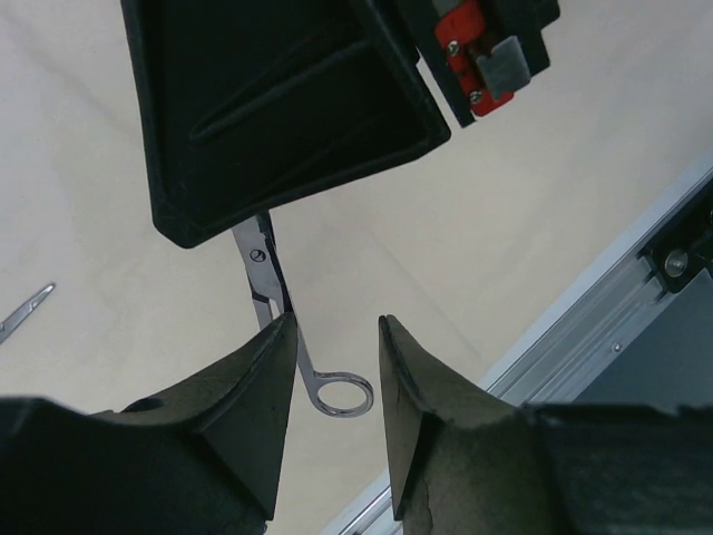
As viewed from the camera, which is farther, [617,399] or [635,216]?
[617,399]

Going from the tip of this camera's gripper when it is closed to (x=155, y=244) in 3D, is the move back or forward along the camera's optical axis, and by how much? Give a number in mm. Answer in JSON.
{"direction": "forward", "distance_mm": 168}

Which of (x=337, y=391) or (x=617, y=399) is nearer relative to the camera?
(x=337, y=391)

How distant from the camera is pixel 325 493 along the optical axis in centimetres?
40.2

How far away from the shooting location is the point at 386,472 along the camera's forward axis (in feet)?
1.366

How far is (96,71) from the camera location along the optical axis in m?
0.284

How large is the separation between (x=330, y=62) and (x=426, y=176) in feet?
0.949

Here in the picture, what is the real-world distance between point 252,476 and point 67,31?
12.47 inches

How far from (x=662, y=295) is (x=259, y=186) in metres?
0.508

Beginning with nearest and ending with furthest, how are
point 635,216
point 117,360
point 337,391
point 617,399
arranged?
point 117,360, point 337,391, point 635,216, point 617,399

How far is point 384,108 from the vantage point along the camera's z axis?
86 mm

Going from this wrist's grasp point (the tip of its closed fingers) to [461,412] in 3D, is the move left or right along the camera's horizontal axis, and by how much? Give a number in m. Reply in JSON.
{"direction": "right", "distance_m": 0.022}

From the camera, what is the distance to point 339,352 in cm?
37.4

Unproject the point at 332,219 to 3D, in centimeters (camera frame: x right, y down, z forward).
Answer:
(-1.7, -4.2, 34.8)

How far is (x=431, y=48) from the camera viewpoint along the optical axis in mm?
69

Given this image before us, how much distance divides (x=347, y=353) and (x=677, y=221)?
1.182 feet

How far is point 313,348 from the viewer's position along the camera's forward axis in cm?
36.7

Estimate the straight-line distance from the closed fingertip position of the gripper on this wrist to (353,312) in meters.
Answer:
0.221

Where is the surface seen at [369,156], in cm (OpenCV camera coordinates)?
(0.3, -2.4, 9.1)

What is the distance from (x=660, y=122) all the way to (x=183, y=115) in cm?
47.1

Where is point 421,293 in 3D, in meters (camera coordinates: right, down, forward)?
(0.059, 0.018, 0.383)

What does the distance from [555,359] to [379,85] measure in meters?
0.430

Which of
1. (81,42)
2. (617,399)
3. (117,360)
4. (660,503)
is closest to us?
(660,503)

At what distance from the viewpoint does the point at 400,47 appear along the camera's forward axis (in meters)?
0.073

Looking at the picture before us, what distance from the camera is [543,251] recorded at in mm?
408

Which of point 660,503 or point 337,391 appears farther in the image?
point 337,391

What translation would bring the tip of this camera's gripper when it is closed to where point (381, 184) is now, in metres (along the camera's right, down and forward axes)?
(0.027, -0.088, 0.203)
